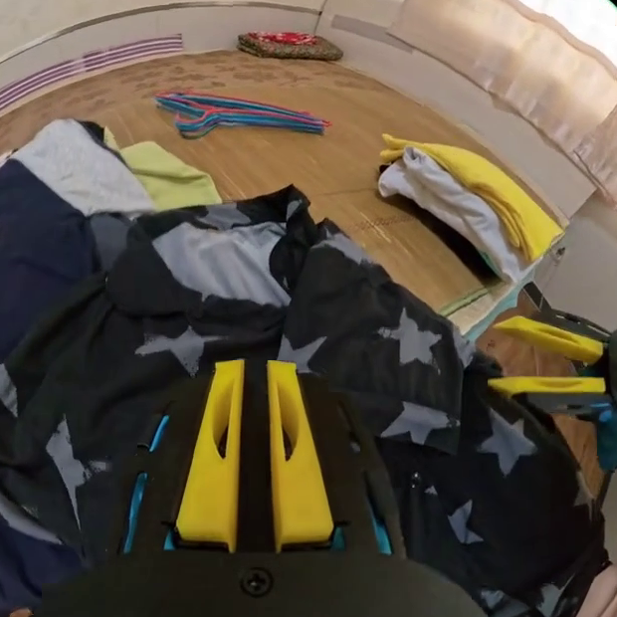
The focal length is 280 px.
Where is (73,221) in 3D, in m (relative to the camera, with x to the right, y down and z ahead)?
(-0.273, -0.121, 0.256)

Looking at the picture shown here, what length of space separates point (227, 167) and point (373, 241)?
0.923 feet

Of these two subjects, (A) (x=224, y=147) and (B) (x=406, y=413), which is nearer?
(B) (x=406, y=413)

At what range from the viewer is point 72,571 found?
107mm

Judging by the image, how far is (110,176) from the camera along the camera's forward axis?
30.8 centimetres

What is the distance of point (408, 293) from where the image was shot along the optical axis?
0.320 m

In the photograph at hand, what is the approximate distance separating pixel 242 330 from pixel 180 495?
0.191 meters

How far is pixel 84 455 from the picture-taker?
14.2cm

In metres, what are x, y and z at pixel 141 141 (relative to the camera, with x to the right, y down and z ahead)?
(-0.339, -0.384, 0.494)

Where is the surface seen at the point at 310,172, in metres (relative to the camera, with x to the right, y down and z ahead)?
(0.010, -0.256, 0.506)

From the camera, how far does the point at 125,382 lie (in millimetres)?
171

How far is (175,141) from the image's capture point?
0.501 meters

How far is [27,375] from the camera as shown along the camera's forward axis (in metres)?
0.152

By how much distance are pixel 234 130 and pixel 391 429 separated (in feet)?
2.147

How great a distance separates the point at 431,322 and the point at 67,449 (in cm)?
36.3

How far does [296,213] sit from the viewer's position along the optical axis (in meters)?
0.340

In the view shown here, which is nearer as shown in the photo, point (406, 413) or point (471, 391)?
point (406, 413)

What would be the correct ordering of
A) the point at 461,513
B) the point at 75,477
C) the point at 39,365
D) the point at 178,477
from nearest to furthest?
the point at 178,477, the point at 75,477, the point at 39,365, the point at 461,513

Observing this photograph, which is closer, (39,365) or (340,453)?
(340,453)

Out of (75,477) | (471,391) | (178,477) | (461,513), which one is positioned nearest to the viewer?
(178,477)

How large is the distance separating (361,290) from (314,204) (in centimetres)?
21.8

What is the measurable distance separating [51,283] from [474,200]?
559 mm

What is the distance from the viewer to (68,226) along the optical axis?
24.9 centimetres
